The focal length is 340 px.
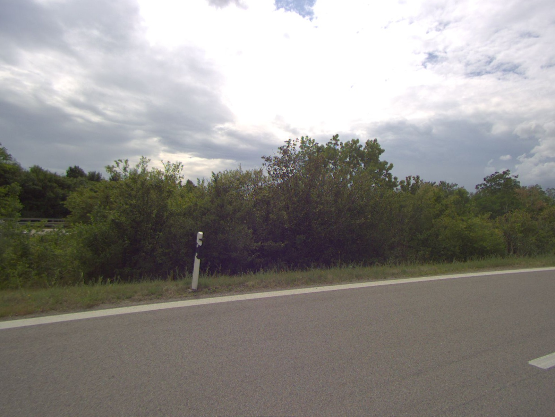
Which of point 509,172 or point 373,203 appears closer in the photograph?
point 373,203

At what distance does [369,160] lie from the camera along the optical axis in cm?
2298

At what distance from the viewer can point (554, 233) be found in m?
22.1

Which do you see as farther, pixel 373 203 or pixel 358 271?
pixel 373 203

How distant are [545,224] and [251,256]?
2070cm

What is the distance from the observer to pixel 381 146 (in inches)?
911

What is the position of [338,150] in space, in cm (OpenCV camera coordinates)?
(438, -400, 2476)

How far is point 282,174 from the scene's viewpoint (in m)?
14.0

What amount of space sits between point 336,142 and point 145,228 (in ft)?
47.2

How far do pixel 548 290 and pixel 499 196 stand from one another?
6623 cm

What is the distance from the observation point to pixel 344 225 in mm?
13778

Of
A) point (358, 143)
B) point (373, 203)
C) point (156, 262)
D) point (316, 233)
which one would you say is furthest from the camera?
point (358, 143)

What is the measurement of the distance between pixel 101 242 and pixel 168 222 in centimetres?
221

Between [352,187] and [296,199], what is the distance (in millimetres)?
2358

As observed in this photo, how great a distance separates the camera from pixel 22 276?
34.6 ft

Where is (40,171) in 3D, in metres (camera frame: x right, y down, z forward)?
(-39.70, -5.89, 55.90)

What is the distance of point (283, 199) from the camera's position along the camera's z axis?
14242 mm

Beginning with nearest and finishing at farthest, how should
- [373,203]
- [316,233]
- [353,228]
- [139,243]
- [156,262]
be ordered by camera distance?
1. [139,243]
2. [156,262]
3. [316,233]
4. [353,228]
5. [373,203]

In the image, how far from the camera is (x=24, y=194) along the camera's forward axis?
175ft

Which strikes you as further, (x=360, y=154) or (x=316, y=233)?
(x=360, y=154)

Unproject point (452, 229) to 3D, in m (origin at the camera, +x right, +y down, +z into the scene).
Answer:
(8.70, 1.03, 17.30)

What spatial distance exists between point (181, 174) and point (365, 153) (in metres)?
13.3

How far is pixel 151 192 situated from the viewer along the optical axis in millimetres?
13616
